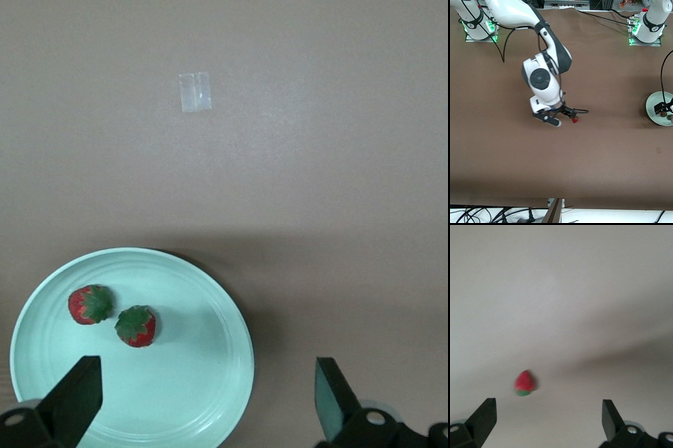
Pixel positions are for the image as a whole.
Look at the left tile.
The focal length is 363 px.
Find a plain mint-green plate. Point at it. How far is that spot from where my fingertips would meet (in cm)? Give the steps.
Where the fingertips would meet: pixel (209, 364), depth ≈ 16.4 cm
Plain mint-green plate: pixel (192, 392), depth ≈ 31.6 cm
Ahead = object depth - fingertip depth = 31.6 - 16.4 = 15.2 cm
Right of the fingertips ≈ -2.5 cm
Down from the fingertips ≈ 8.2 cm
Straight-line distance = √(ahead² + right² + down²) = √(15.2² + (-2.5)² + 8.2²) = 17.5 cm
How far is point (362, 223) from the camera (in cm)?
30.4
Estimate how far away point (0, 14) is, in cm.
28.2
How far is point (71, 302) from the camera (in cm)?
28.2
